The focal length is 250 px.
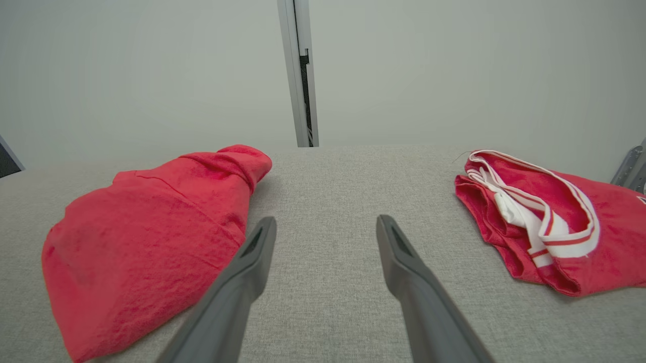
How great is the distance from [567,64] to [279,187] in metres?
0.768

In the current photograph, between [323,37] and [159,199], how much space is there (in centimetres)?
58.0

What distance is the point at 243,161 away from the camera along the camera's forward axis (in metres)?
0.244

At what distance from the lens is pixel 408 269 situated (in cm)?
7.8

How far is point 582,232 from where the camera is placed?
7.07 inches

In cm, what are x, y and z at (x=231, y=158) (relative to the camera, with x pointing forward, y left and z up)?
(23.8, 8.8, 4.1)

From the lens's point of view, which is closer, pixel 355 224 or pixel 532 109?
pixel 355 224

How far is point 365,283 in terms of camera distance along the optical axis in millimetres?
194

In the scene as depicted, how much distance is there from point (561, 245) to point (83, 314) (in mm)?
336

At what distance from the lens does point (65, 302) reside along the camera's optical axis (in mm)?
166

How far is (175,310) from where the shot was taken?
176 mm

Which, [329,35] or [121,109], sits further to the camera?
[121,109]

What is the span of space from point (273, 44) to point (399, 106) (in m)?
0.353

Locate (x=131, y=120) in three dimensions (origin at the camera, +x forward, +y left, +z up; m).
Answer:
(0.715, 0.558, 0.236)

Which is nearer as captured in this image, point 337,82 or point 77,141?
point 337,82

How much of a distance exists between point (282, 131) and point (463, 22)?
50.8 cm

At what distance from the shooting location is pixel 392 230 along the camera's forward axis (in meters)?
0.096

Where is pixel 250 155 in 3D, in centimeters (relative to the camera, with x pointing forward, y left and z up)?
(26.8, 7.8, 4.9)

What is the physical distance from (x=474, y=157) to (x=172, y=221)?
1.026 ft

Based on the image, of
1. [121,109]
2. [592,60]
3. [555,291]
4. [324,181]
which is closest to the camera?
[555,291]

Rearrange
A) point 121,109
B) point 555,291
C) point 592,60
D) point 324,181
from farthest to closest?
point 121,109 → point 592,60 → point 324,181 → point 555,291

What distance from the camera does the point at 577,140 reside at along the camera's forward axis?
0.677 m

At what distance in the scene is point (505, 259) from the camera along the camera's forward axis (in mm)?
205
